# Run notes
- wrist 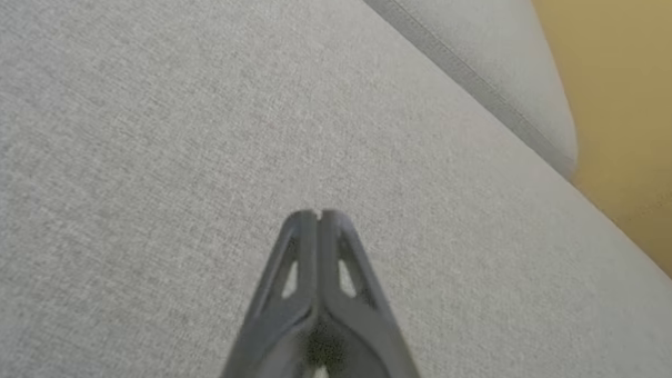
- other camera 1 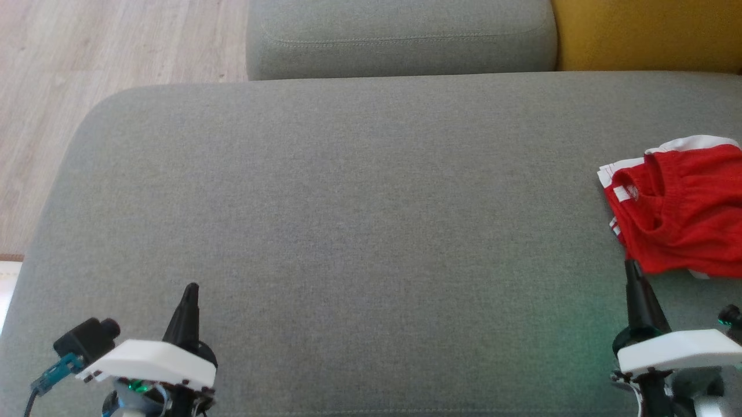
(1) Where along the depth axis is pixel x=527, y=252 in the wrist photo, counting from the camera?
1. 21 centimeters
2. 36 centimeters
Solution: 2
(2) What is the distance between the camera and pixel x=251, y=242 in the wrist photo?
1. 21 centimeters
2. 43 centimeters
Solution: 1
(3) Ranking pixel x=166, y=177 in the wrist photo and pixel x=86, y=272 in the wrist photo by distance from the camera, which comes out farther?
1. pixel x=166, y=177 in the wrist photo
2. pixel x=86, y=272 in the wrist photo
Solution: 1
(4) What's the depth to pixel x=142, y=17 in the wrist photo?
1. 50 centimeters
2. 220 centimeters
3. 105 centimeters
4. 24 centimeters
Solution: 4
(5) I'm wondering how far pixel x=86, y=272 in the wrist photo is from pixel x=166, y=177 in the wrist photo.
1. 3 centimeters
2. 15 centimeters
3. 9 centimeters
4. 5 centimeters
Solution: 4
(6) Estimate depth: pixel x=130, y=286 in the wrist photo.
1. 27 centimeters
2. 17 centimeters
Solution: 2
